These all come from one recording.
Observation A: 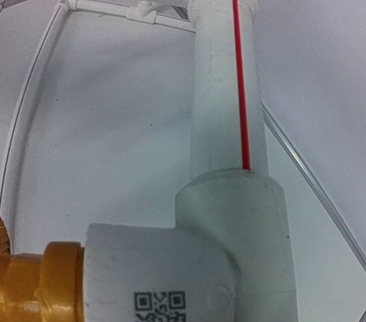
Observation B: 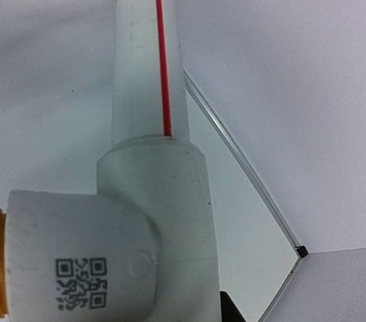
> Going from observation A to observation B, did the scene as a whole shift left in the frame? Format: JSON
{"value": "yes"}
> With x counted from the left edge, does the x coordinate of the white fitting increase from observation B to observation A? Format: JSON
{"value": "yes"}
